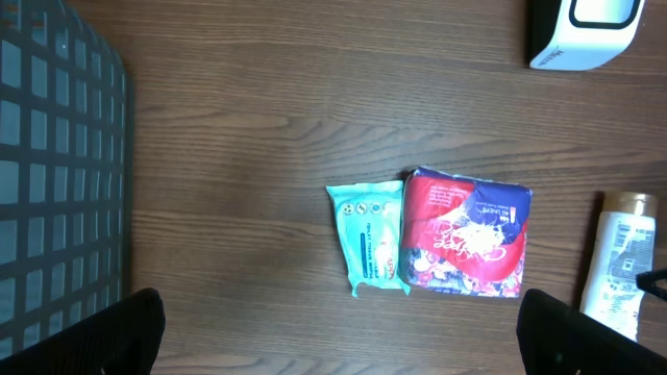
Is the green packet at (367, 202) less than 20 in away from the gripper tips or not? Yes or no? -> yes
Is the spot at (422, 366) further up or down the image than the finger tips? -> Down.
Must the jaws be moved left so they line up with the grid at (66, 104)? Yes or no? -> yes
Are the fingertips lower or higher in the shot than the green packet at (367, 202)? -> Lower.
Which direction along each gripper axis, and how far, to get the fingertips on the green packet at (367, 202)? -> 36 mm right, then 108 mm down, then 262 mm forward.
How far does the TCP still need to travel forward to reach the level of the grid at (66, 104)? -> Approx. 189 mm.
